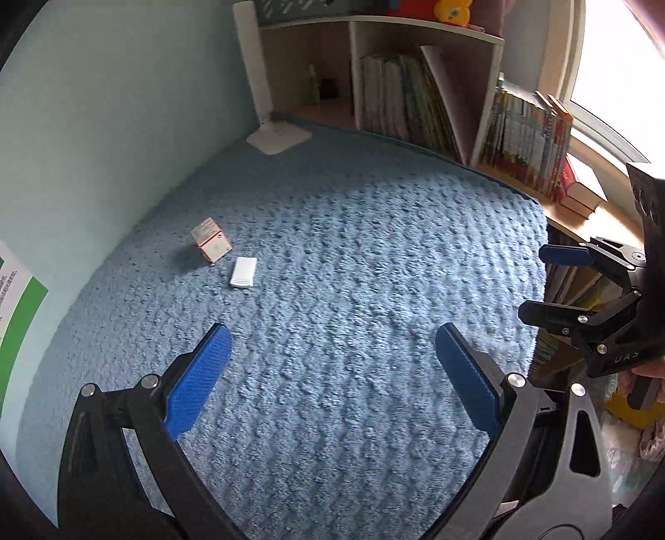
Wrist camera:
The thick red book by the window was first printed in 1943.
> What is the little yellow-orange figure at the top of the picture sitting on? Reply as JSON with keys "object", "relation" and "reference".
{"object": "yellow-orange figure", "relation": "on", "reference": "shelf unit"}
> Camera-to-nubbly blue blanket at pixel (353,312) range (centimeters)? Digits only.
28.6
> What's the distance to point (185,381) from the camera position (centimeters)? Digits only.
6.8
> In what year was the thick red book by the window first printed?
1943
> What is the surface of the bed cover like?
It has a bumpy, puckered texture all over.
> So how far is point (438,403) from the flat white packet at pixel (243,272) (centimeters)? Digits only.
27.9
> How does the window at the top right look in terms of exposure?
Overexposed, almost pure white
